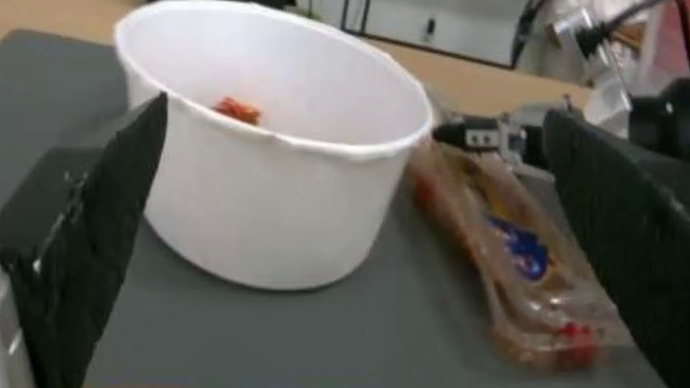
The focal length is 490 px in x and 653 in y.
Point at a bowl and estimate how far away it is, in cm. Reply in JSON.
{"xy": [276, 143], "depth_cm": 26.2}
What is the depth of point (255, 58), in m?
0.45
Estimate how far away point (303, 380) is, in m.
0.28
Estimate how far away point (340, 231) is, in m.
0.31
